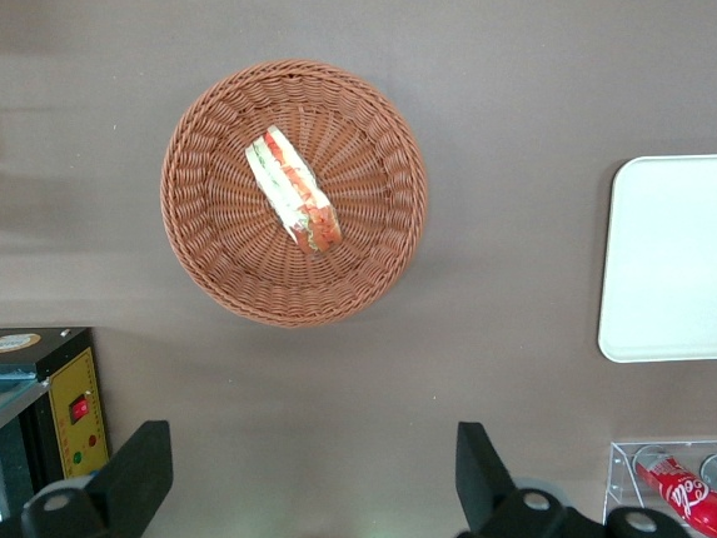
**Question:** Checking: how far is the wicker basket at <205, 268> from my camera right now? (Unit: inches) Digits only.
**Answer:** 22.1

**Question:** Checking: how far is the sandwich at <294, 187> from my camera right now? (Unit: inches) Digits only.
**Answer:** 19.1

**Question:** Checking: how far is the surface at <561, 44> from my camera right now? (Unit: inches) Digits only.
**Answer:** 22.1

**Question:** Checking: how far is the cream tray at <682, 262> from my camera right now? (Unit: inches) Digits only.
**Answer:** 24.5

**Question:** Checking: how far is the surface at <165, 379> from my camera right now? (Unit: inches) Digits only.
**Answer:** 25.3

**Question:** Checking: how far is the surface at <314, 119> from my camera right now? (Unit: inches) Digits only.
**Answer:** 22.2

